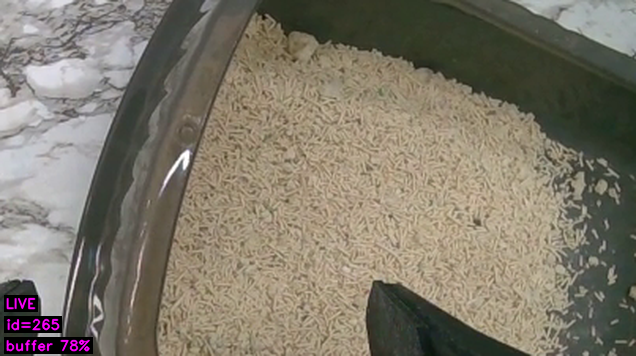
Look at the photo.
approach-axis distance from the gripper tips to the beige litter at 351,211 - 5.4 inches
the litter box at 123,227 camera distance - 8.9 inches
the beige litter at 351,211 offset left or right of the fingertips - Right 2.9 inches
